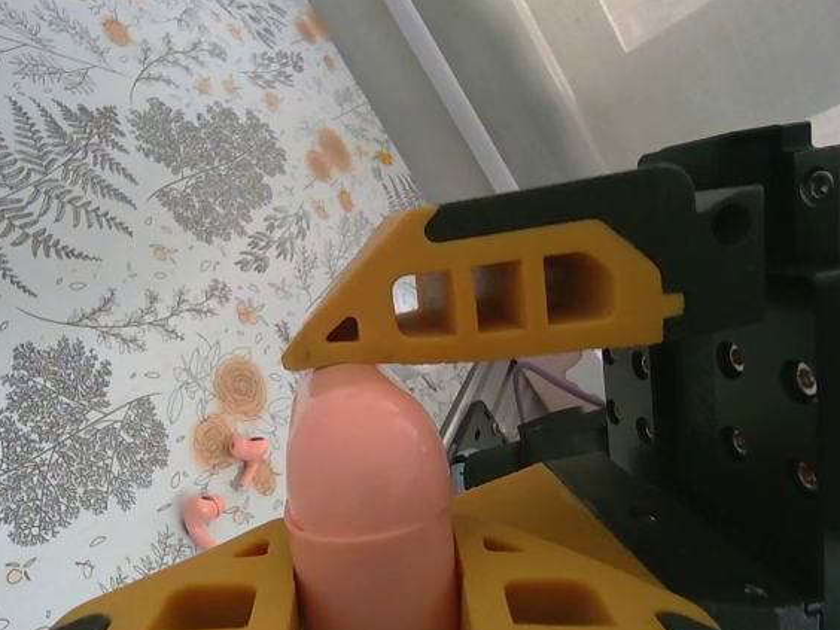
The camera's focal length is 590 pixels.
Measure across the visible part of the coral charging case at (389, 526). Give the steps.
Actual size ~ 2.1 cm
Edge pixels: (290, 531), (452, 523)
Size in the image = sqrt((452 - 290)**2 + (531 - 523)**2) = 162 px
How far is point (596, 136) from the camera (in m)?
0.677
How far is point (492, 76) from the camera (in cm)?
68.8
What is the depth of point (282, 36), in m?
0.548
